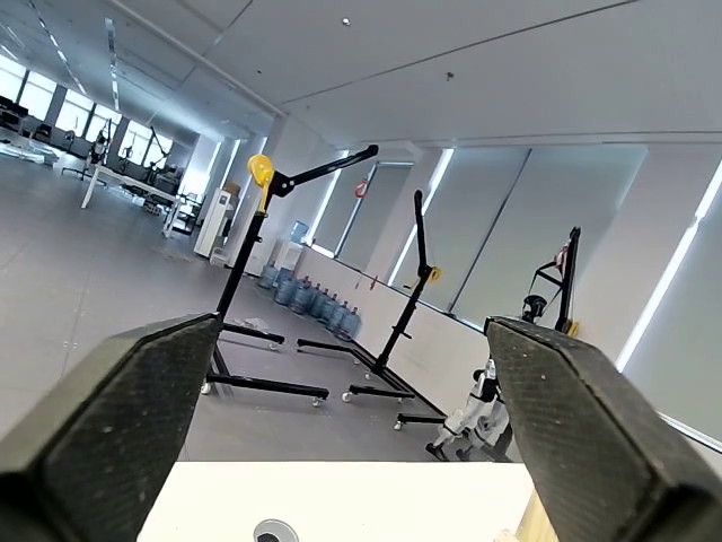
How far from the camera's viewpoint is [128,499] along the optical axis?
0.199 ft

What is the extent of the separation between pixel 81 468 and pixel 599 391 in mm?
82

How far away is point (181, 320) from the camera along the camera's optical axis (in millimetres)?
83

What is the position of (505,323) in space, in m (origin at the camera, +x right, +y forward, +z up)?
(0.037, 0.088, -0.007)

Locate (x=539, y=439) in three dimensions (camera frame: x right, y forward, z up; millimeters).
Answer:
(38, 72, -30)

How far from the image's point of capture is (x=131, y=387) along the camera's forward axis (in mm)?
62

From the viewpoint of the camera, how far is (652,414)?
55 millimetres

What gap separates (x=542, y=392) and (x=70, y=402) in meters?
0.085

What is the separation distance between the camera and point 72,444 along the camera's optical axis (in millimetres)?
48

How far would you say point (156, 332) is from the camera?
7.1 cm

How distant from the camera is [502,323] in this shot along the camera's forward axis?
90mm

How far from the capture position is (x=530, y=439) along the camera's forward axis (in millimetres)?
76

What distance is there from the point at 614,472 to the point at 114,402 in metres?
0.081

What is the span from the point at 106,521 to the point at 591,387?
0.275ft

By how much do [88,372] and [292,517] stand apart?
488 mm

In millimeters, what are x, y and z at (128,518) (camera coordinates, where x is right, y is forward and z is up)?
(-41, 61, -39)

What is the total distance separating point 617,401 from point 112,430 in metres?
0.084

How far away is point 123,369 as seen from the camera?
60 millimetres
